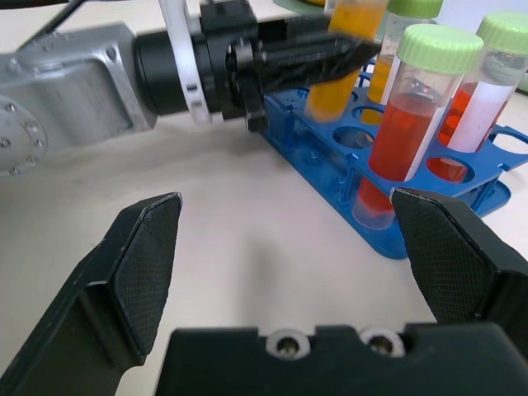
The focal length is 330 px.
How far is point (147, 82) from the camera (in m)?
0.176
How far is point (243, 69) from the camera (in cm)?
16.9
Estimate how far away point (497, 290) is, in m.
0.061
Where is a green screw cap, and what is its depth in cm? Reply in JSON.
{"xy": [437, 49], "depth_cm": 13.6}
